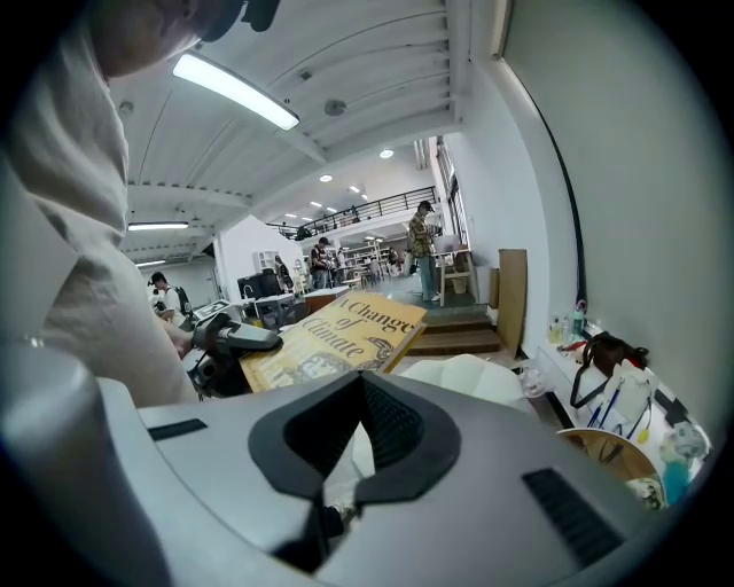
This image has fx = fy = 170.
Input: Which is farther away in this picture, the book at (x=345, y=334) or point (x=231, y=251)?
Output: point (x=231, y=251)
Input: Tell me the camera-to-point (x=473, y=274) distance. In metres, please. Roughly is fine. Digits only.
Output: 2.1
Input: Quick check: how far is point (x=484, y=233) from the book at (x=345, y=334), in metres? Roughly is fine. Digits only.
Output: 2.7
